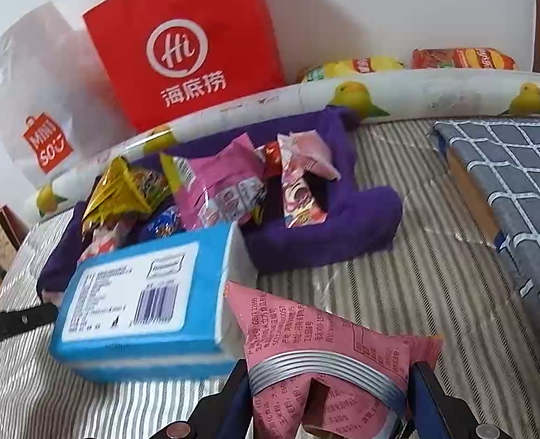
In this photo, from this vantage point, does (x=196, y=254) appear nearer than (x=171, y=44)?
Yes

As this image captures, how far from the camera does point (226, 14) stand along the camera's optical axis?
0.35m

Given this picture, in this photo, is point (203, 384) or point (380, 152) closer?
point (203, 384)

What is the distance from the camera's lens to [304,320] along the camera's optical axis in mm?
99

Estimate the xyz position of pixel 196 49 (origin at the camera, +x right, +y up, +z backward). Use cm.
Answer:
(-10.4, 22.5, -38.5)

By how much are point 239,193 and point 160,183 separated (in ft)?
0.53

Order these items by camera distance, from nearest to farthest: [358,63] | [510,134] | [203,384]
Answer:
[203,384], [510,134], [358,63]

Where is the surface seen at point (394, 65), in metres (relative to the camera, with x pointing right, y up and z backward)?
(0.171, 0.241, -0.434)

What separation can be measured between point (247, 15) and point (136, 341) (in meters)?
0.37

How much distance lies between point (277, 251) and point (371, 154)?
0.599 ft

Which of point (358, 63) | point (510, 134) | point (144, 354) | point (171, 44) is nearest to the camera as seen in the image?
point (144, 354)

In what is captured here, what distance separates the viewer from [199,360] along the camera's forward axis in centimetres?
17.5

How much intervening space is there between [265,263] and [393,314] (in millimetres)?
101

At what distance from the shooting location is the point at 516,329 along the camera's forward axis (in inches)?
6.26

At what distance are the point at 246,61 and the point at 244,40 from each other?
3.0 centimetres

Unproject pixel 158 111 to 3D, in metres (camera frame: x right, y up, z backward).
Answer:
(-0.169, 0.163, -0.451)

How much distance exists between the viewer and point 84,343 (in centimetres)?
18.5

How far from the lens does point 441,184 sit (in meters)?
0.28

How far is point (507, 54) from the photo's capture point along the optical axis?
428 millimetres

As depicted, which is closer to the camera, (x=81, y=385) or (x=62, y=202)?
(x=81, y=385)

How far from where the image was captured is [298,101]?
37.8cm

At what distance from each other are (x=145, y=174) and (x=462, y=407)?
15.28 inches

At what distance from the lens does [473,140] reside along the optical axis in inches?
10.16
